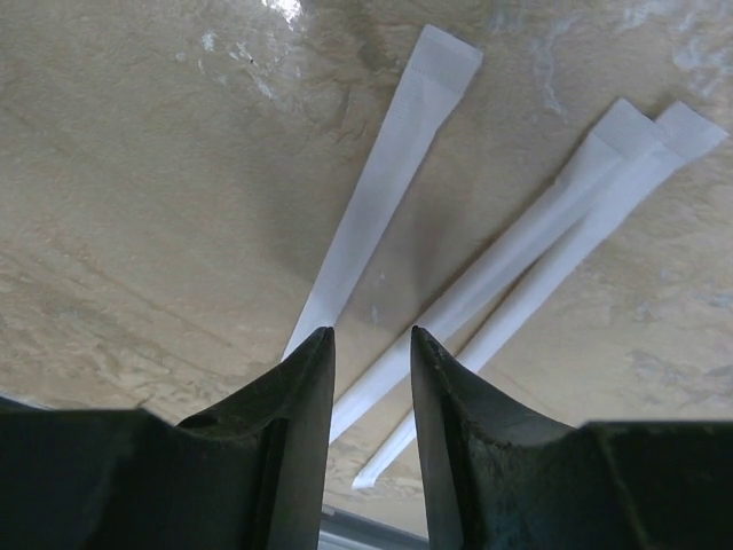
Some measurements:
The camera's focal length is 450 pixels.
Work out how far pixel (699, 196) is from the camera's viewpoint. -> approx. 4.8 inches
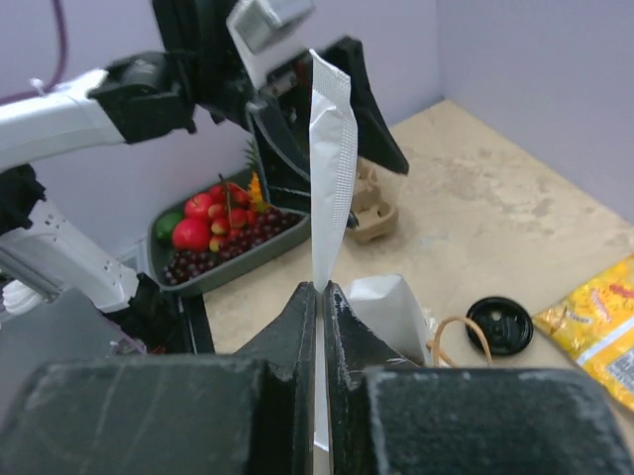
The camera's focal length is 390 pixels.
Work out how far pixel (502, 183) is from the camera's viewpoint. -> approx. 29.0 inches
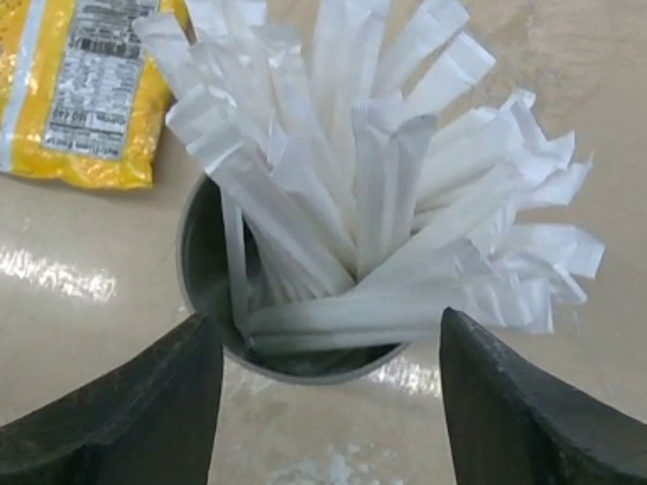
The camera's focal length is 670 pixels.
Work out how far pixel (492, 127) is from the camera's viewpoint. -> approx. 7.9 inches
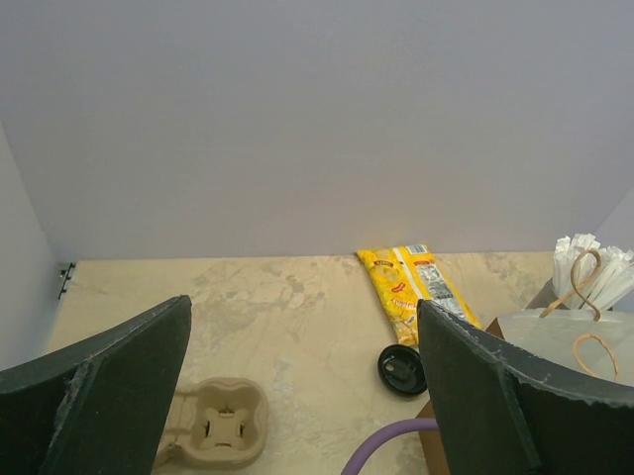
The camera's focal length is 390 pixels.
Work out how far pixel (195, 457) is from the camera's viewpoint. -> approx. 17.3 inches
